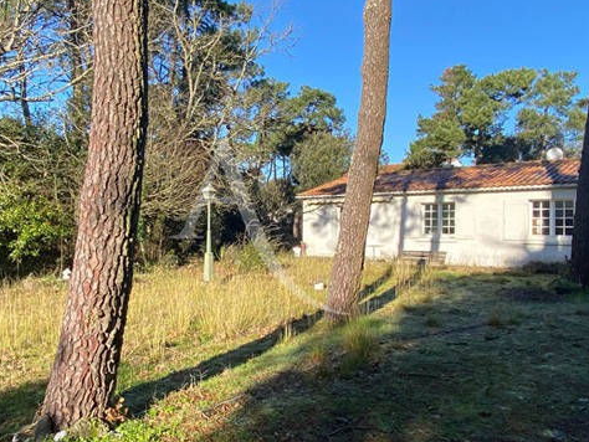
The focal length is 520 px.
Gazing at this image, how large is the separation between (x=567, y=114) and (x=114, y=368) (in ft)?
125

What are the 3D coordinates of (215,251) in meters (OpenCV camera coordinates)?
(-2.67, 1.01, 16.81)

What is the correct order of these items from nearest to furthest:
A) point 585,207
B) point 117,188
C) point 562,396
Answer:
point 117,188, point 562,396, point 585,207

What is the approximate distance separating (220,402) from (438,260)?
14.3 meters

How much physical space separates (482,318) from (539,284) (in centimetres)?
466

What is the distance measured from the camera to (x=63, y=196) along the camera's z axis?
38.9 feet

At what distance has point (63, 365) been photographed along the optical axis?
11.2 ft

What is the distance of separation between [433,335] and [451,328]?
0.58 metres

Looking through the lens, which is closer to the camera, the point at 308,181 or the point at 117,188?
the point at 117,188

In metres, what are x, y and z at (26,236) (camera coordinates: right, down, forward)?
(-5.81, 0.34, 10.74)

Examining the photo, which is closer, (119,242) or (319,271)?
(119,242)

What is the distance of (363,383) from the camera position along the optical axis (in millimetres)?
4479

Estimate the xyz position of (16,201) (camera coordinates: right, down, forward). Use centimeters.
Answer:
(-611, -42, 1087)

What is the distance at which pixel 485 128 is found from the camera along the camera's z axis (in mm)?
33034

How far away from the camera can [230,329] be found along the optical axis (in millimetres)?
6601

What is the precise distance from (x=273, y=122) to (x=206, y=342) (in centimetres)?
2029

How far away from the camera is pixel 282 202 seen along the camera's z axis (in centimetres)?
2299

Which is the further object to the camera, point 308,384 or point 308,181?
point 308,181

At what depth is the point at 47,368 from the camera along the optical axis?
4945mm

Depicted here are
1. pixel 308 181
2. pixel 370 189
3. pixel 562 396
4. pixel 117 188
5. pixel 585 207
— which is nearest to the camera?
pixel 117 188

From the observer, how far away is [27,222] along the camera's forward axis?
35.5ft

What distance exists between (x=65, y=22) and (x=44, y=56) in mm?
2786

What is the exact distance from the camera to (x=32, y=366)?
16.3 feet
